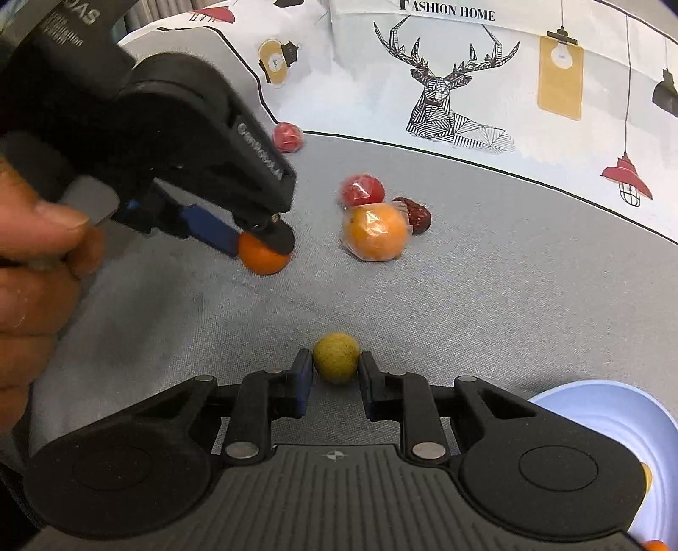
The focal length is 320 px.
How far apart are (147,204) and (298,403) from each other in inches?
5.26

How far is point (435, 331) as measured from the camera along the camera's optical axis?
0.183 meters

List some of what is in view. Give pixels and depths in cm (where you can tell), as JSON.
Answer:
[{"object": "grey cloth", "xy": [487, 297], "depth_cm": 19.2}, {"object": "pale blue bowl", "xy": [602, 407]}, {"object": "yellow-green fruit", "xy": [336, 357], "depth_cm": 14.7}]

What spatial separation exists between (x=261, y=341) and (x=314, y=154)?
21.1 cm

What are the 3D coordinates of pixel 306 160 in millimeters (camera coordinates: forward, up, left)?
(304, 125, 31)

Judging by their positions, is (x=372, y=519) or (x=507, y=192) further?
(x=507, y=192)

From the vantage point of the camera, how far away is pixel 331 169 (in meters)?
0.289

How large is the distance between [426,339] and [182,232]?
0.533ft

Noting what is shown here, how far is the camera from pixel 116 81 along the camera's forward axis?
0.205ft

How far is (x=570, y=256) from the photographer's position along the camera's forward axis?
0.660 ft

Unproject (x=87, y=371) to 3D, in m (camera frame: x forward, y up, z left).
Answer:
(0.179, -0.066, 0.190)

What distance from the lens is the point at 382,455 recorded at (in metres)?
0.056

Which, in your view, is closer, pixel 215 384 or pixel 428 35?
pixel 215 384

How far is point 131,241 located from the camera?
247mm

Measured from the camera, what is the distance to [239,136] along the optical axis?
95 mm

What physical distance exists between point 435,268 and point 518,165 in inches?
6.91

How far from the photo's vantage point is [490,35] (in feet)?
0.894

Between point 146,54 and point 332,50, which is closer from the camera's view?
point 146,54
